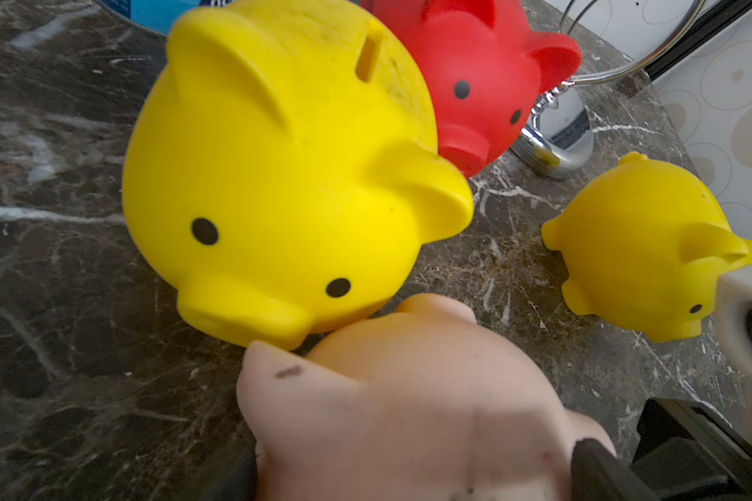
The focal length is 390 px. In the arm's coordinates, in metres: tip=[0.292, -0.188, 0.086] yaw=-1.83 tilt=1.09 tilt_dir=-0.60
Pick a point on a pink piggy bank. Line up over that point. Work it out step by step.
Pink piggy bank: pixel (413, 405)
Going straight down, the gripper lands at: (410, 461)
Error right in the image ~ -0.006 m
Error up in the image ~ 0.010 m
Image right, in the arm's axes = (cos(yaw), sin(yaw)) = (cos(-1.83), sin(-1.83)) = (-0.256, -0.967)
Image up, in the arm's axes = (-sin(yaw), cos(yaw)) = (0.967, -0.256)
Move = error right * image right + error up * image up = -0.006 * (-0.256, -0.967) + 0.010 * (0.967, -0.256) = (0.011, 0.003) m
Goal = tip + move = (0.292, -0.188) + (0.011, 0.003) = (0.303, -0.185) m
Distance to move = sqrt(0.011**2 + 0.003**2) = 0.011 m
Lined up before the move (within 0.02 m)? 0.011 < 0.02, so yes
